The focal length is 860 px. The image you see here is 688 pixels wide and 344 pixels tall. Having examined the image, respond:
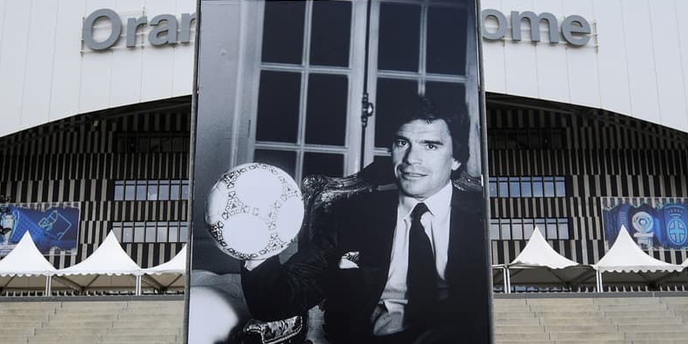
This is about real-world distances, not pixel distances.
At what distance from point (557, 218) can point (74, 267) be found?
18019 mm

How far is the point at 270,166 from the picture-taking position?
27.3ft

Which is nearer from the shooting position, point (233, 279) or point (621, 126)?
point (233, 279)

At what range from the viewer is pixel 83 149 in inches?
1338

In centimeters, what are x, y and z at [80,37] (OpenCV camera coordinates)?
(-916, -466, 2991)

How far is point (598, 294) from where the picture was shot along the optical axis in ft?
74.2

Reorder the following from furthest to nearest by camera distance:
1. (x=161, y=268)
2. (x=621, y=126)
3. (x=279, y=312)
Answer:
(x=621, y=126), (x=161, y=268), (x=279, y=312)

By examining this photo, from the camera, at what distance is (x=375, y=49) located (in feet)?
27.7

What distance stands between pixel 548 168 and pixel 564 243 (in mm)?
2978

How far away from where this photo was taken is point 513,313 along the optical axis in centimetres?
2149

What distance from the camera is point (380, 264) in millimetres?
8203

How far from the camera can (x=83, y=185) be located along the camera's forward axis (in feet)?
110

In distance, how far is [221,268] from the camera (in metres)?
8.22

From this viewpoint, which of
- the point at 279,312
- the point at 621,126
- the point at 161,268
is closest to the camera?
the point at 279,312

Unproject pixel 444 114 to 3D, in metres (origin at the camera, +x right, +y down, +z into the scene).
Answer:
(0.99, -0.57, 8.53)

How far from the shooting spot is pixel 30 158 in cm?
3414

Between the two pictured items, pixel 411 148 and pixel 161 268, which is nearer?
pixel 411 148

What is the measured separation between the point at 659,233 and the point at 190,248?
2769cm

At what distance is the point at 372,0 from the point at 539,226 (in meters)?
25.7

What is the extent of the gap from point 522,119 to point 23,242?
1890 cm

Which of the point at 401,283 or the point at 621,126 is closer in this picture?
the point at 401,283

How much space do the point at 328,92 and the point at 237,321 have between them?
7.77 feet

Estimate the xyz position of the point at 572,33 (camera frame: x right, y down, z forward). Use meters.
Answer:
(7.83, -4.73, 29.47)
